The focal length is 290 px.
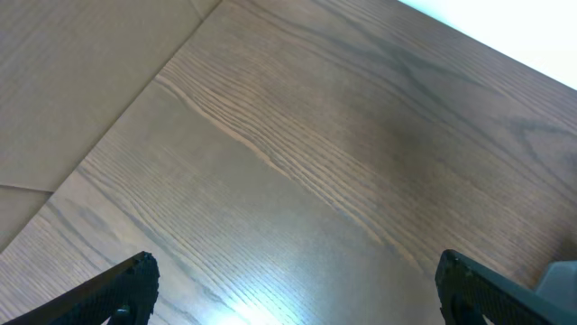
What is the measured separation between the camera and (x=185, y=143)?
0.465 meters

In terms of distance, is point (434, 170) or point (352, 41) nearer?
point (434, 170)

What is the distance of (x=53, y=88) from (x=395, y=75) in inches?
19.07

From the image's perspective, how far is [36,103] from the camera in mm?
372

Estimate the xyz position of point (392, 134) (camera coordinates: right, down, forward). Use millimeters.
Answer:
(152, -42, 438)

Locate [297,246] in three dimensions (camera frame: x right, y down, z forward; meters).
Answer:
(0.009, 0.116, 0.412)

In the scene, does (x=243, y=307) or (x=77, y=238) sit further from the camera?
(x=77, y=238)

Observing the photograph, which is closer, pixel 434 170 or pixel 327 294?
pixel 327 294

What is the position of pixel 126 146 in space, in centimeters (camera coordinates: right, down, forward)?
(-26.7, -2.7, 47.2)

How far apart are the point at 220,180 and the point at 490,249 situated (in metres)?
0.390

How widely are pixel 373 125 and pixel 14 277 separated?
0.589m

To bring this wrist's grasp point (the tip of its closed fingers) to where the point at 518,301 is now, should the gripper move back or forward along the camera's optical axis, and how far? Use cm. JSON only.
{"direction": "back", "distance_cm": 3.4}

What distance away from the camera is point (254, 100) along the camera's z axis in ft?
1.547

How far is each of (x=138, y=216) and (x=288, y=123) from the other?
269 millimetres

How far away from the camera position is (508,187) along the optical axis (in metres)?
0.406

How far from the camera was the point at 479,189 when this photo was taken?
40.9 cm

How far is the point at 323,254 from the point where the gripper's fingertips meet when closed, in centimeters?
32.8

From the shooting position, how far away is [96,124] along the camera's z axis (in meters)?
0.463

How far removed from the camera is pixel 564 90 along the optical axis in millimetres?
431

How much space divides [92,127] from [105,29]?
157 mm

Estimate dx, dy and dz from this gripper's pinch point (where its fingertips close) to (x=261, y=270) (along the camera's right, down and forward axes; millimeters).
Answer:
(-40, 116, 313)

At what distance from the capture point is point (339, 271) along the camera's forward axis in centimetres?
39.9

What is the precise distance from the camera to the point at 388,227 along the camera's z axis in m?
0.407

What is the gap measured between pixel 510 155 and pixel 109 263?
606 mm

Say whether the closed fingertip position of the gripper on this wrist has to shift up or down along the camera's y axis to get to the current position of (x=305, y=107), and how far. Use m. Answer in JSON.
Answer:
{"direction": "up", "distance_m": 0.121}
